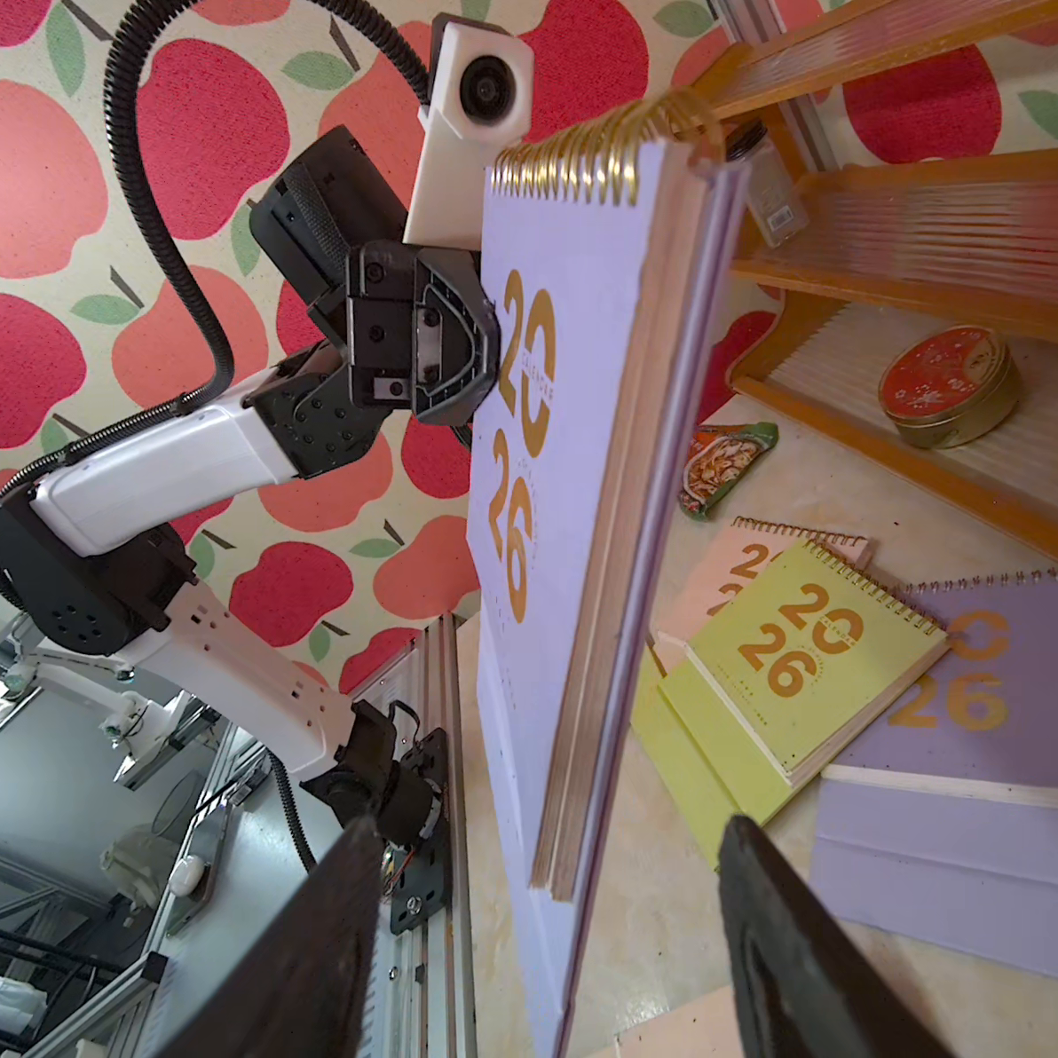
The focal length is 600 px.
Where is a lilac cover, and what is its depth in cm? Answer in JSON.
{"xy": [1050, 748], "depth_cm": 32.5}
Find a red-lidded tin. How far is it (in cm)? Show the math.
Position in the image: (950, 390)
Opposite edges: (924, 339), (975, 438)
Size in the image = sqrt((975 - 924)^2 + (438 - 339)^2) = 111 px
True size: about 10.1 cm
Depth = focal length * true size / size in the image = 600 * 10.1 / 111 = 54.6 cm
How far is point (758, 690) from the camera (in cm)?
45.5
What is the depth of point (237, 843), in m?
0.880
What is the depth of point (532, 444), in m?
0.147
